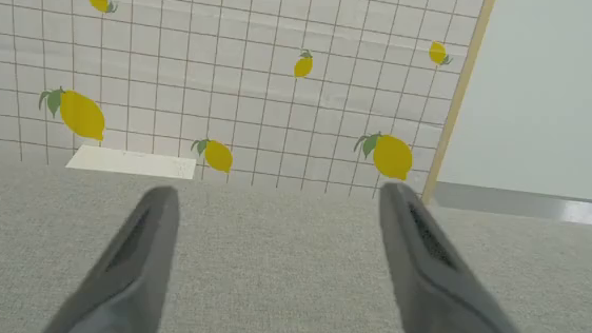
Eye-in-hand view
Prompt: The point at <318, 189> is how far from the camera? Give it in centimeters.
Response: 106.2

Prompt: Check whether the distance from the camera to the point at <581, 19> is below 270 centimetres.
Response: yes

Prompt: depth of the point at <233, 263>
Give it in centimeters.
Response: 35.2

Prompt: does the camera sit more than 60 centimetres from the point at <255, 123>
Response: yes

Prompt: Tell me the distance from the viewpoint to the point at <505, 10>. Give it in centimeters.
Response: 110.5

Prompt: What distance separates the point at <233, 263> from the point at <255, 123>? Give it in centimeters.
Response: 65.7

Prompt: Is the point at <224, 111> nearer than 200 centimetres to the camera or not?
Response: yes

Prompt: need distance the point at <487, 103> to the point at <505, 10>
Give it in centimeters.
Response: 20.6

